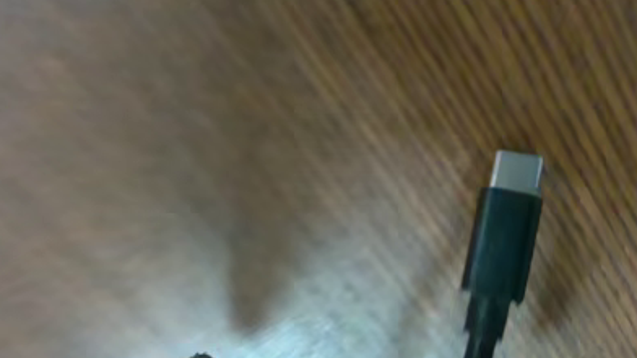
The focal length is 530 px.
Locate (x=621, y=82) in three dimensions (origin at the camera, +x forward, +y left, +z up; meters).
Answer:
(0.086, -0.053, 0.017)

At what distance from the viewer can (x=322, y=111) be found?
0.09 m

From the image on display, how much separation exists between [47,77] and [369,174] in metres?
0.06

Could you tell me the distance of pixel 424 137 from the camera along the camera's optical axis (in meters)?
0.09

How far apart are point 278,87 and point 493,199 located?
0.04 meters

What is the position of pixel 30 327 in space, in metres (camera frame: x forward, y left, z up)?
(0.117, 0.059, -0.031)

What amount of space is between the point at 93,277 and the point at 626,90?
107mm

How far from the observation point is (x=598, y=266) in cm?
9.8

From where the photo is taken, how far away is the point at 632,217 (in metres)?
0.09

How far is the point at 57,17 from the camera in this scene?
0.310 ft

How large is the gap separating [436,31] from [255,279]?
5.8 centimetres

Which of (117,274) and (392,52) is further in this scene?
(117,274)

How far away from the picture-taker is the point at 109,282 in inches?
4.37

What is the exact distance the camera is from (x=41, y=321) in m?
0.12

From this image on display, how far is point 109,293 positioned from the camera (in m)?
0.11

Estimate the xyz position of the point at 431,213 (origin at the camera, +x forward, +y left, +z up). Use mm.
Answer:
(98, -22, -7)

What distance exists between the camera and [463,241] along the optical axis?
0.325ft

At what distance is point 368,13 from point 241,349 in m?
0.07

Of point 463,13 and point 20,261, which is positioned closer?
point 463,13
